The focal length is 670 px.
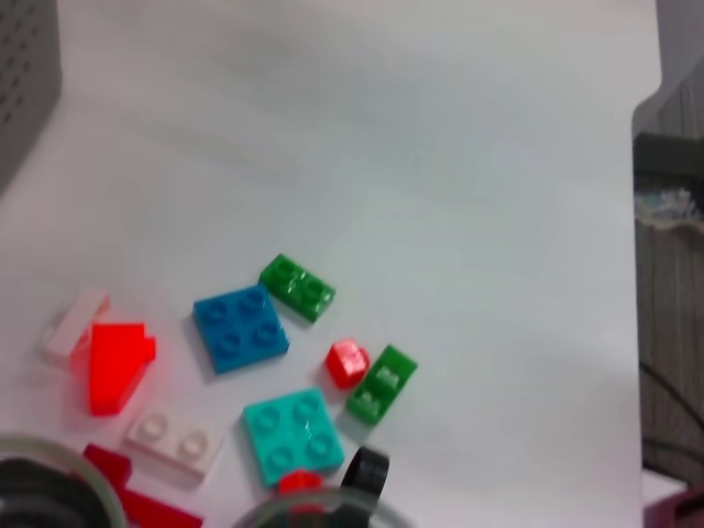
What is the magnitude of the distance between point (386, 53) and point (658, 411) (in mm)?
1089

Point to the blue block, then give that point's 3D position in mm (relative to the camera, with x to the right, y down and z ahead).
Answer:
(239, 328), at (-43, 24, 271)

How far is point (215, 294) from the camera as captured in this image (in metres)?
0.288

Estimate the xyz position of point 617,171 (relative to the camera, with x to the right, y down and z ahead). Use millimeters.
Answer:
(160, -57, 397)

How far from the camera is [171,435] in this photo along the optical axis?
24.1 centimetres

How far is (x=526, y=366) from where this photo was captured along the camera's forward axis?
1.000ft

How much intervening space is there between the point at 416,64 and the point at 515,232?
130mm

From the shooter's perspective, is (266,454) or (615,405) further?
(615,405)

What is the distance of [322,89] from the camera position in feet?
1.238

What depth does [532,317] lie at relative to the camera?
0.321 meters

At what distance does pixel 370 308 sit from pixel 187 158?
115 millimetres

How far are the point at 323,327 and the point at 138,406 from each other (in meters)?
0.083

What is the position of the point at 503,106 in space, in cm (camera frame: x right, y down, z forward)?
(9.6, -9.8, 40.7)

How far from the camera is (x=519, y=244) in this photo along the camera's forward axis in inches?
13.61

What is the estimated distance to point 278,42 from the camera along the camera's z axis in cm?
39.2

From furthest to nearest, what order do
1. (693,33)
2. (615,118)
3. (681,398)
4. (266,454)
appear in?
1. (681,398)
2. (693,33)
3. (615,118)
4. (266,454)

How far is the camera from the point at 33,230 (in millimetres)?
284

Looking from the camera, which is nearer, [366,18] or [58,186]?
[58,186]
